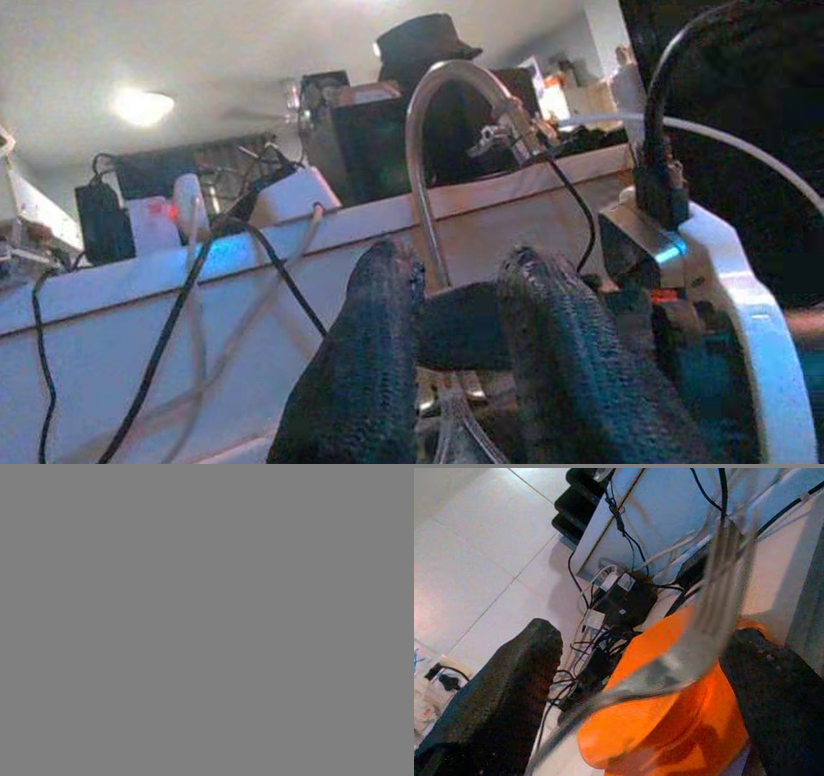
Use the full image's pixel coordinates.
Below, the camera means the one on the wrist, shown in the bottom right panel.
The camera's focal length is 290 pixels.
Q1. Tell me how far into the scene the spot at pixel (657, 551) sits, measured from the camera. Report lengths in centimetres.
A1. 60.0 cm, roughly.

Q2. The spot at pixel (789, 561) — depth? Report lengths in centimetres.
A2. It's roughly 30.3 cm from the lens.

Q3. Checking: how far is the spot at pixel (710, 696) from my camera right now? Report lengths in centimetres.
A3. I'd say 26.1 cm.

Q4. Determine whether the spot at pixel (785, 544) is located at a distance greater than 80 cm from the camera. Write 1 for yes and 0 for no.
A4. 0

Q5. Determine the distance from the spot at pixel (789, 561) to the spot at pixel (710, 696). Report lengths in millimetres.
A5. Around 174 mm.

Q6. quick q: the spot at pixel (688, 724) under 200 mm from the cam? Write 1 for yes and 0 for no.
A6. 0

